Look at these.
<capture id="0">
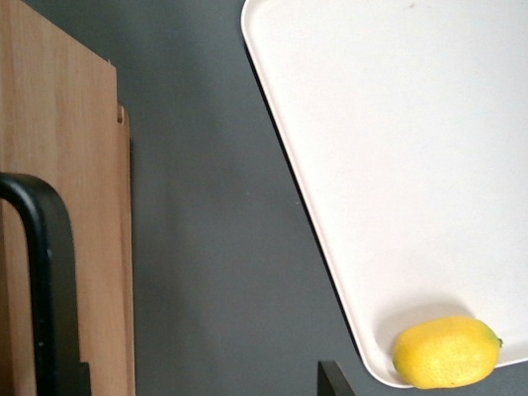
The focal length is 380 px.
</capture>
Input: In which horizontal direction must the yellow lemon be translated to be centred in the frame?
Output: left
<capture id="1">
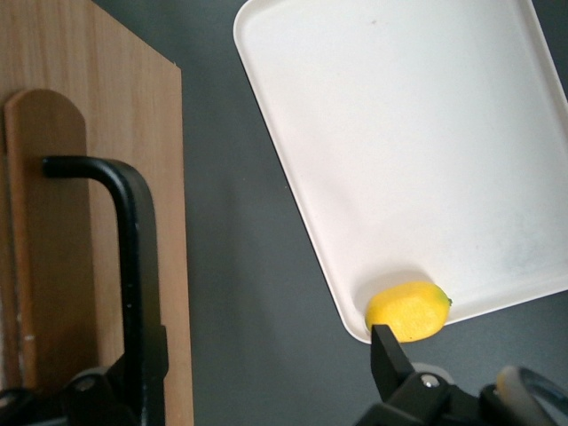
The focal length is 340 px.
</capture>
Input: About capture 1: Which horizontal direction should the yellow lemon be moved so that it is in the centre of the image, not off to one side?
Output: left
